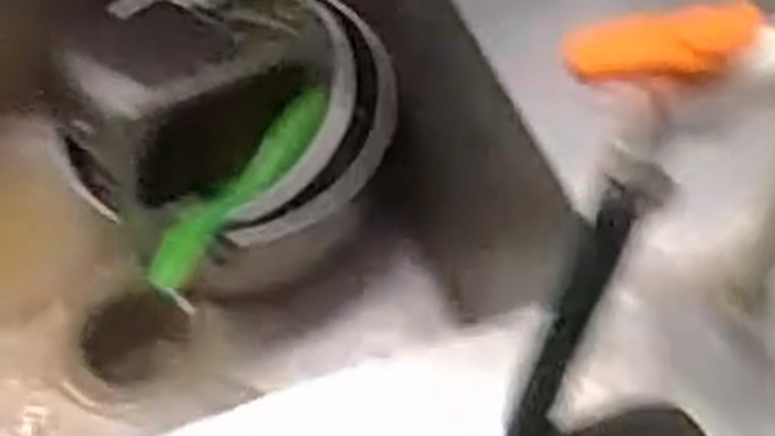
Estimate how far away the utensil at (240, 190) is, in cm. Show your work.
Edges: (324, 87), (151, 285)
Real span ≈ 17.7 cm
Apparent span = √((324 − 151)² + (285 − 87)²) = 263 px
Focal length ≈ 1340 px
Depth = focal length × real span / apparent span = 1340 × 17.7 / 263 = 90.2 cm
